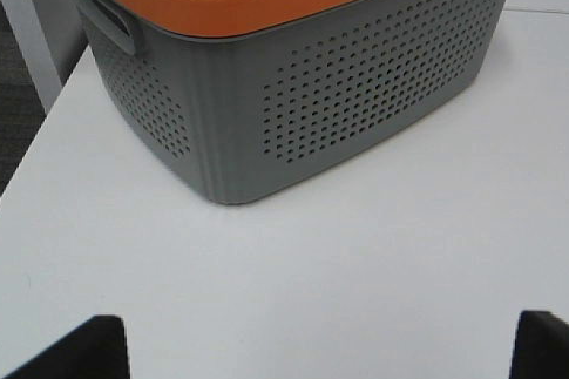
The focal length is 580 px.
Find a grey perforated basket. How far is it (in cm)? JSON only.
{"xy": [334, 75], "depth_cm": 41.9}
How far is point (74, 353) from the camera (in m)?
0.098
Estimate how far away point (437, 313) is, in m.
0.414
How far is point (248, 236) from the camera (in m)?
0.454
